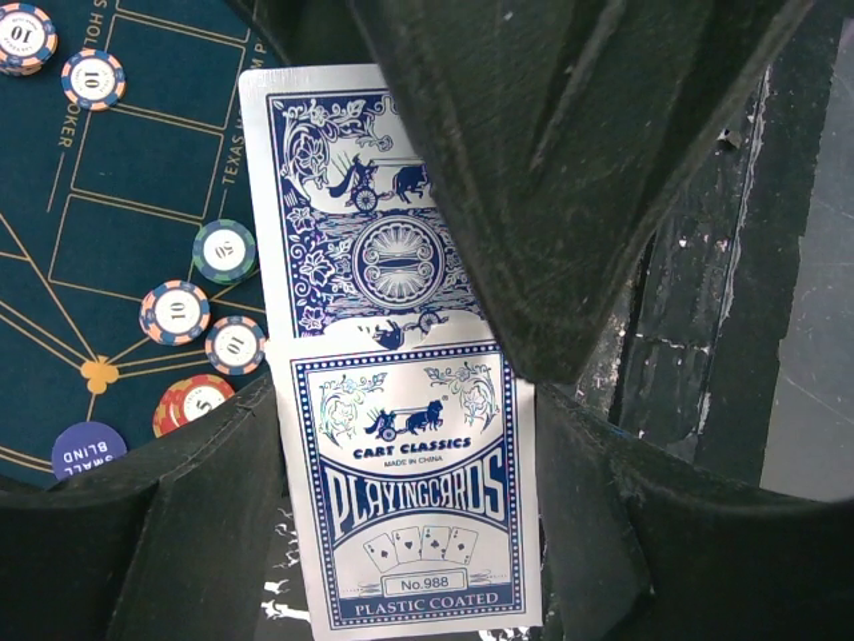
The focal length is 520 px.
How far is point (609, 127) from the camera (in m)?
0.073
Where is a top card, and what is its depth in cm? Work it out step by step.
Pixel: (360, 259)
Opposite edges: (342, 67), (377, 343)
Span in pixels = sqrt((377 - 342)^2 + (343 - 67)^2) = 278 px
Actual span ≈ 6.2 cm
Depth = focal length * actual span / span in pixels = 520 * 6.2 / 278 = 11.6 cm
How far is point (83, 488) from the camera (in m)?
0.071
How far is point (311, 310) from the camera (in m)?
0.122
